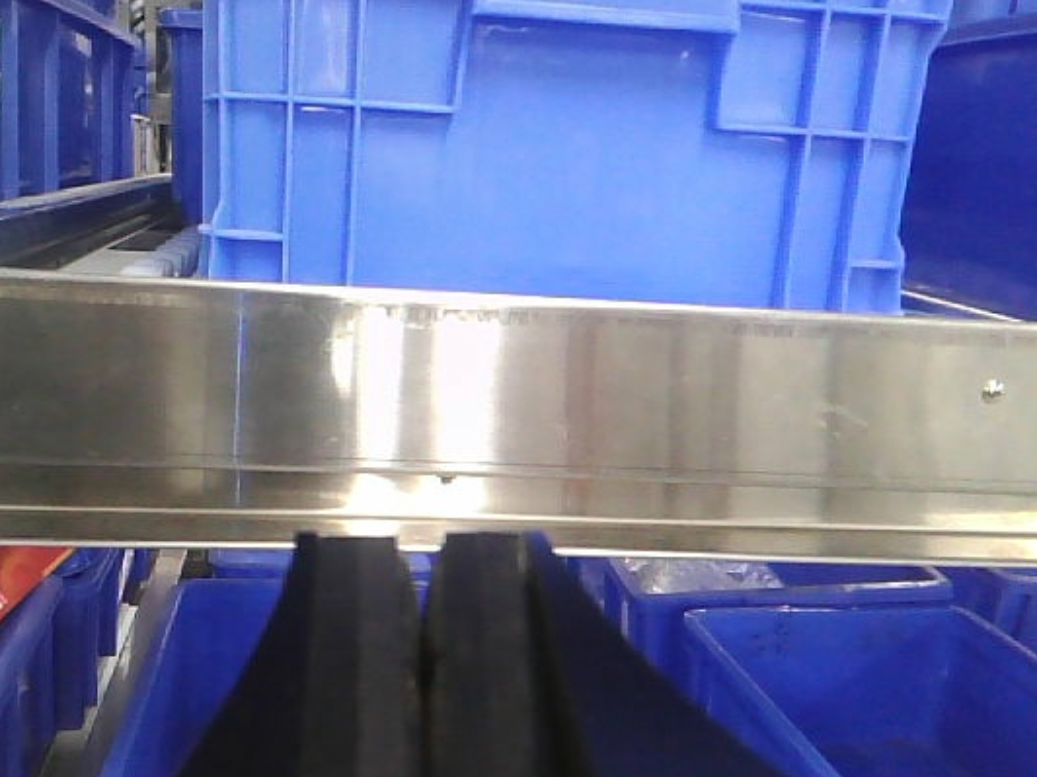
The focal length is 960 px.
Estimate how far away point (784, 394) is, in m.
0.36
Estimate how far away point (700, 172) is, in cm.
40.7
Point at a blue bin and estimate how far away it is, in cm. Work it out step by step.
Location: (572, 117)
Endpoints: (202, 80), (917, 117)
Size in pixels = √((917 - 202)² + (117 - 80)²) = 716 px
Physical size ≈ 30.0 cm
Distance from the camera = focal length × physical size / size in pixels = 960 × 30.0 / 716 = 40.2 cm
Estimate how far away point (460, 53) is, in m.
0.38
